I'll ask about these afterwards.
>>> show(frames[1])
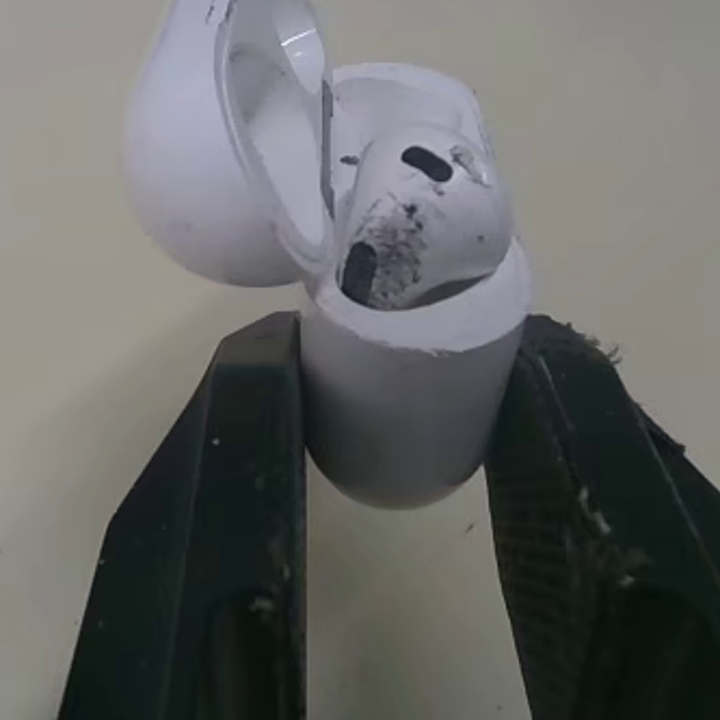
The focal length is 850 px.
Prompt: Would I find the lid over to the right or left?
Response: left

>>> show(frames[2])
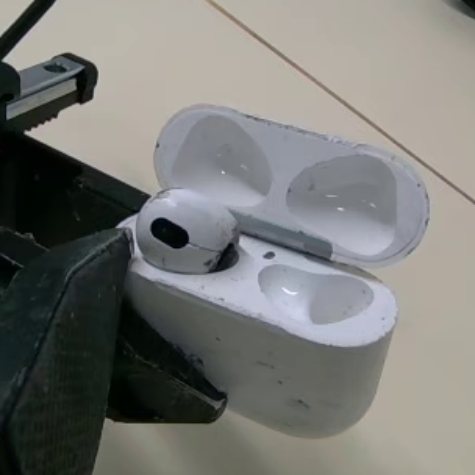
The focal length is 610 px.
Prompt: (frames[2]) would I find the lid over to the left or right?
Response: right

